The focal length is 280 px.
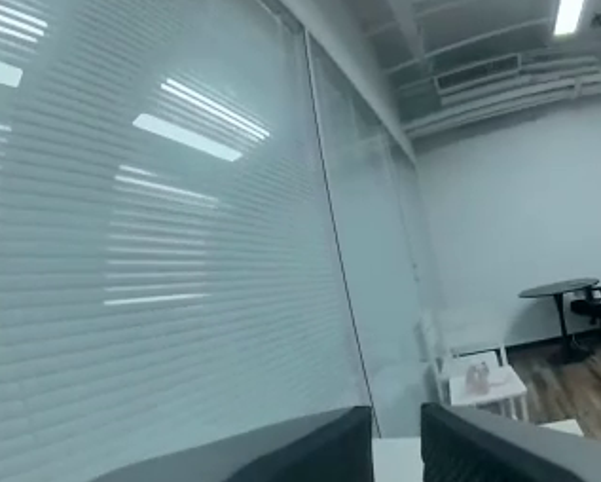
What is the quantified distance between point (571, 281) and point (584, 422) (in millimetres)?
1540

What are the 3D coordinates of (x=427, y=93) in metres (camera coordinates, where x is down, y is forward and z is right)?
(-1.683, 2.809, 1.299)

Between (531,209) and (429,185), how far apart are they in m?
1.155

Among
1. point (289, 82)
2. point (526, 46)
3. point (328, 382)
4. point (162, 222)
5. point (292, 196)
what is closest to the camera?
point (162, 222)

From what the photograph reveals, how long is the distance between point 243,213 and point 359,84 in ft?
4.998

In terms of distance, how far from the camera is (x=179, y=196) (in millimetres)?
594

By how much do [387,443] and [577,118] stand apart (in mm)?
3640

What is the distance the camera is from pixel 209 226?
635mm

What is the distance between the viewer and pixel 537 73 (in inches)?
79.73

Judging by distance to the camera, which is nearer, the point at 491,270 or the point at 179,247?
the point at 179,247

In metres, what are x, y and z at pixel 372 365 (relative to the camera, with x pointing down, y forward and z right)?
(0.480, 1.012, 0.258)

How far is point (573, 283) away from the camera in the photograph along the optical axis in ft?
5.573

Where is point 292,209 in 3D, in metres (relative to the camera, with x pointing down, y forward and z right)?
(-0.095, 0.900, -0.024)

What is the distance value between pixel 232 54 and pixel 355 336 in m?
1.003

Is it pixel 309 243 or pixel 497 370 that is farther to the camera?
pixel 497 370

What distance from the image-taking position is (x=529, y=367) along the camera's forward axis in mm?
1797

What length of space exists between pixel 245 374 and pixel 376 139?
172.2 cm

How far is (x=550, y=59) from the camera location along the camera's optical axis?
193.3 cm

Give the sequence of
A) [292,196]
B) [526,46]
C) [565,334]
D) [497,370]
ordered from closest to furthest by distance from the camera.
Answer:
[292,196] → [497,370] → [565,334] → [526,46]

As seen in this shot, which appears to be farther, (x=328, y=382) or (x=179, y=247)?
(x=328, y=382)

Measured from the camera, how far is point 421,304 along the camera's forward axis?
1.833 metres

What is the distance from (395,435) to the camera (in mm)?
996

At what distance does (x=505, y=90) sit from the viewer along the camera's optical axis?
86.28 inches
